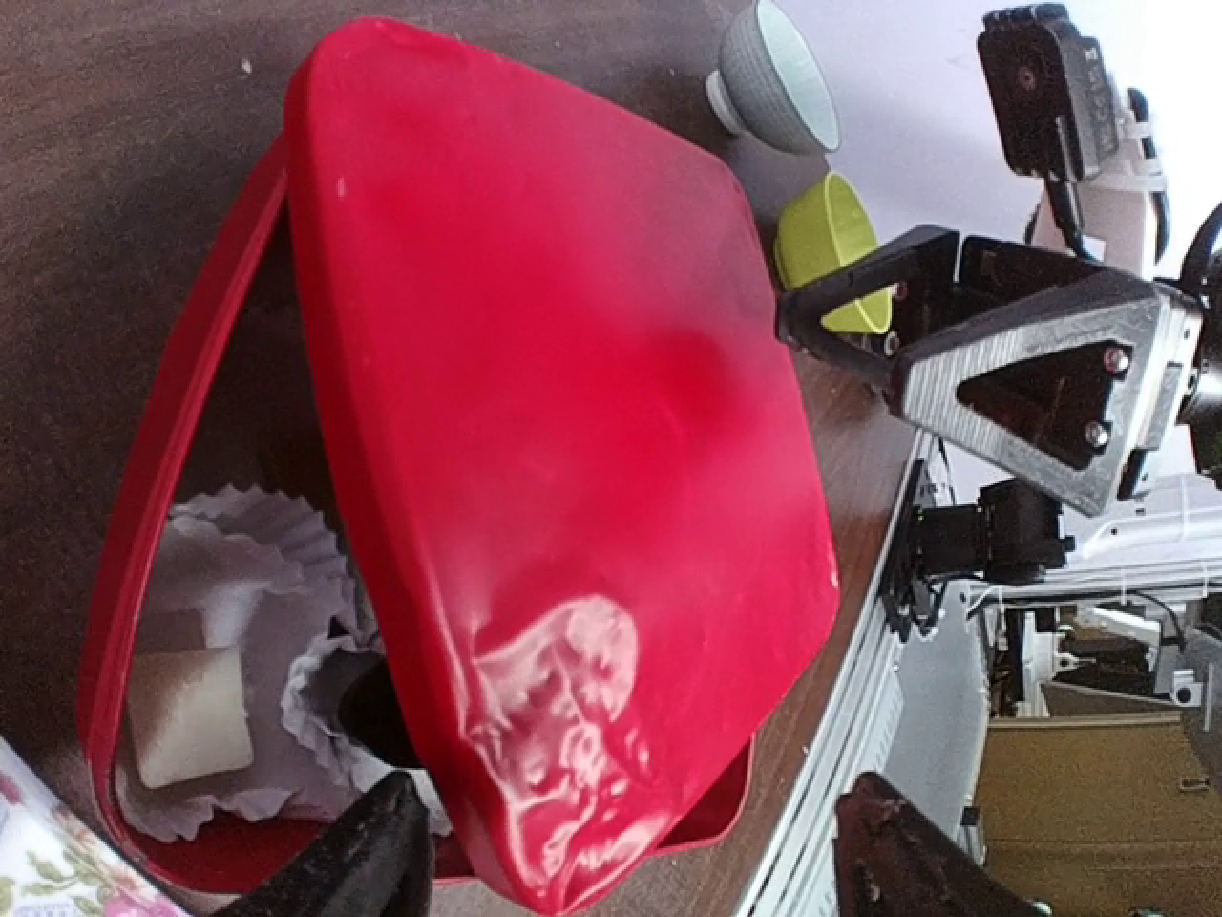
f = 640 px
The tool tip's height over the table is 0.10 metres.
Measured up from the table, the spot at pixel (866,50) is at 0.07 metres.
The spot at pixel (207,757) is 0.02 metres above the table.
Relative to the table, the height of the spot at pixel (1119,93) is 0.20 metres.
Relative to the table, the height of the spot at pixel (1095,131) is 0.19 metres.
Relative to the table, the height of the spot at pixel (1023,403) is 0.15 metres.
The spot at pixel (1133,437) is 0.18 metres above the table.
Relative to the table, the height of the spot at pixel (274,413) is 0.00 metres.
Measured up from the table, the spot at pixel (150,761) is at 0.02 metres.
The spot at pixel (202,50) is 0.00 metres above the table.
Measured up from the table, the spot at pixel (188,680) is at 0.02 metres.
